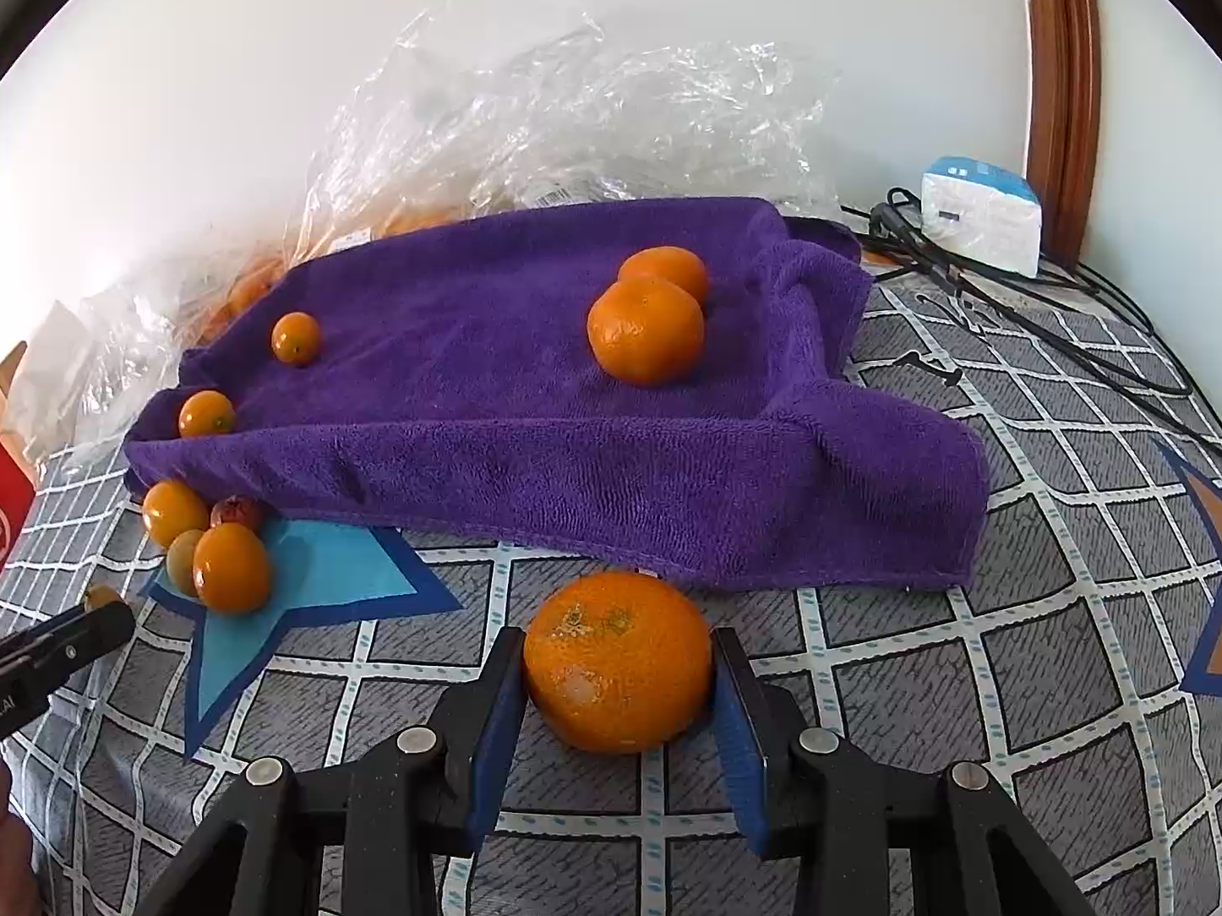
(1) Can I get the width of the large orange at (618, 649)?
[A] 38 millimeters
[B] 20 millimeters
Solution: [A]
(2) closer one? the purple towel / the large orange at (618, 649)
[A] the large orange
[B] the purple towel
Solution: [A]
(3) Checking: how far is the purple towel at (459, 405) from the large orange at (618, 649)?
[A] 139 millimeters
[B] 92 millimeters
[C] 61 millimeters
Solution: [A]
